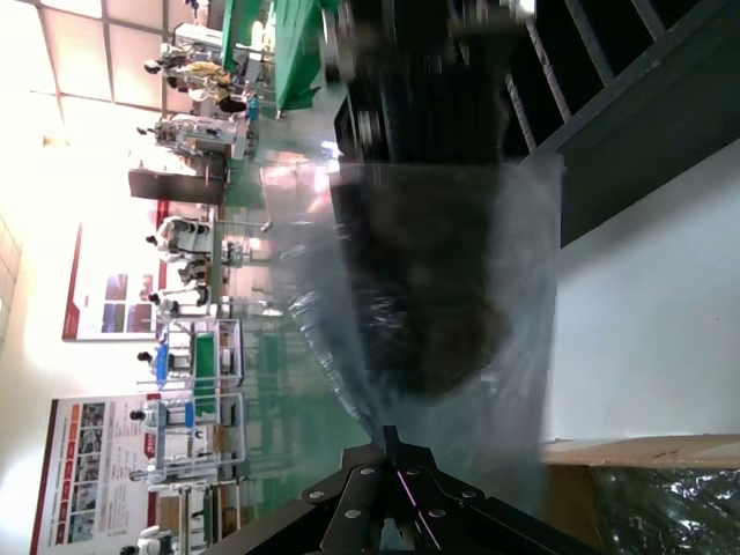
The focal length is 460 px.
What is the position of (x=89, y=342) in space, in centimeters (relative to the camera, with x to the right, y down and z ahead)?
(-400.7, 97.5, 650.0)

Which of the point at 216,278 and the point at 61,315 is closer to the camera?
the point at 216,278

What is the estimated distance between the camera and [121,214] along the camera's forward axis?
7.012 m

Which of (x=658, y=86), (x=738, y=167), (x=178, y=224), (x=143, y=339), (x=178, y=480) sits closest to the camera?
(x=658, y=86)

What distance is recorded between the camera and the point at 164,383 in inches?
240.59

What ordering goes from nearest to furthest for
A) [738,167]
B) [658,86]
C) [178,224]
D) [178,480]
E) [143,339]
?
[658,86], [738,167], [178,224], [178,480], [143,339]

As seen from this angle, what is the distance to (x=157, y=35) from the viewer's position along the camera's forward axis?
5828 mm

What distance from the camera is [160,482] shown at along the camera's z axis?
230.28 inches

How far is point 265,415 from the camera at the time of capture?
5197 mm

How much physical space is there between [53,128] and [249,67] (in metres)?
3.737

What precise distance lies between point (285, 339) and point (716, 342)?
4.403m

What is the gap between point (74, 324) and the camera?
648.3cm

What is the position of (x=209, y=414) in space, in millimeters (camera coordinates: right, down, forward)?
(-2140, 1897, 6160)

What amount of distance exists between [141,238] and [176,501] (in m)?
3.823

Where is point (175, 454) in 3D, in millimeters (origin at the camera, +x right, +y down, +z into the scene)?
(-2575, 2413, 6050)

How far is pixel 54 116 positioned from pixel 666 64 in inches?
329.03

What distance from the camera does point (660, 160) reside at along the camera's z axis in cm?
36.5

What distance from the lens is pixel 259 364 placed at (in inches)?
218.80

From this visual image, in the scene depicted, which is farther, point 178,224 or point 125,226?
point 125,226

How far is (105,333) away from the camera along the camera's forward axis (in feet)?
21.538

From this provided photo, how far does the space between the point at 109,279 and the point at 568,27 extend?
7544 millimetres

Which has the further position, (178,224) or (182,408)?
(182,408)

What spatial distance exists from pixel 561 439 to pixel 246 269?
6138 mm
